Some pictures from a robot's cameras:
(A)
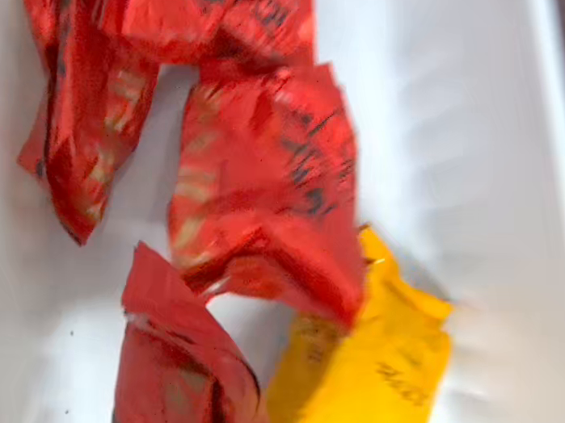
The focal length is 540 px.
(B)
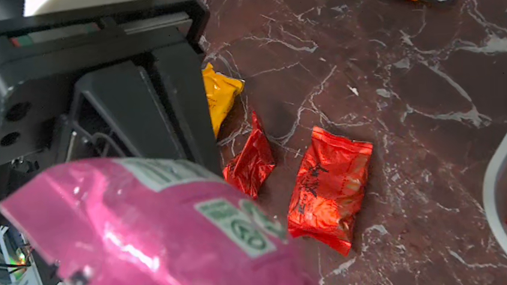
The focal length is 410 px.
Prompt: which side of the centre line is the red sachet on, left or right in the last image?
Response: Right

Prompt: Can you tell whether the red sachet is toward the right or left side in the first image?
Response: Left

